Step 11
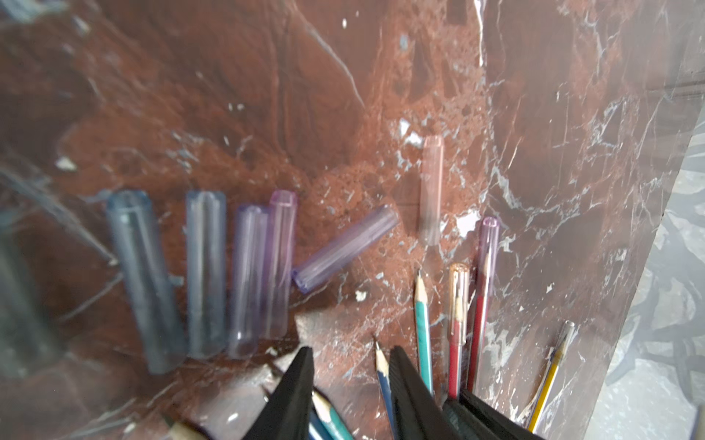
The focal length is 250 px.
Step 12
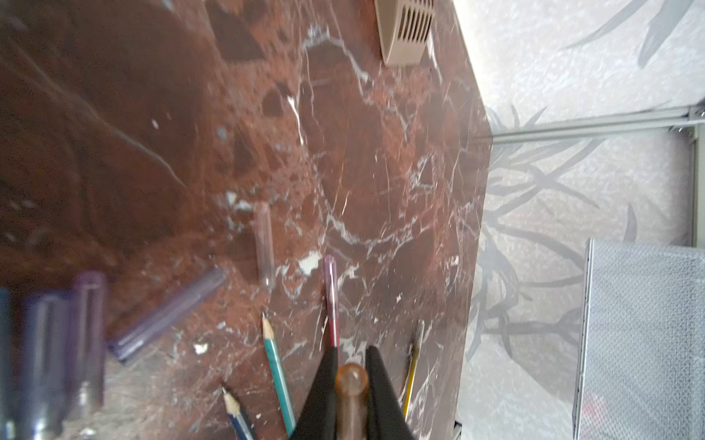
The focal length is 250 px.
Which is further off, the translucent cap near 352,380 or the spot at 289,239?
spot at 289,239
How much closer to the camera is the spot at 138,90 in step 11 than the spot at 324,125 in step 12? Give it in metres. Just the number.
0.116
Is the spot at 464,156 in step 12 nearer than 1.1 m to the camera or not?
yes
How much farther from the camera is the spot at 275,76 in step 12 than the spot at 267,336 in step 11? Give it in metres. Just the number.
0.055
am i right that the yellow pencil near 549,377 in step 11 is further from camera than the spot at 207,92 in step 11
yes
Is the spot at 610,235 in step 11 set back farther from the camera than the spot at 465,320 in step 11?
yes
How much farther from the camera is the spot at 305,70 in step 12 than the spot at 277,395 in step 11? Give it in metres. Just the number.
0.092
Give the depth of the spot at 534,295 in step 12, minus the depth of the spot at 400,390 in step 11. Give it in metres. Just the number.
0.524
